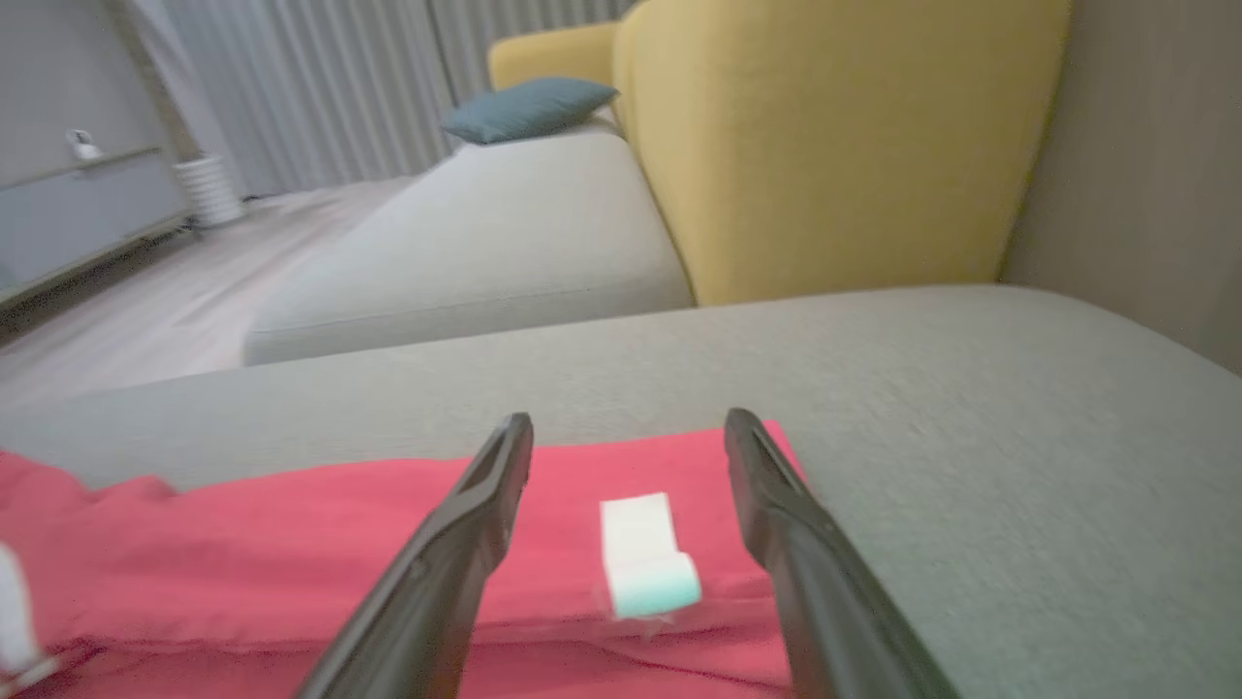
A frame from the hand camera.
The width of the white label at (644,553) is 2.6 centimeters.
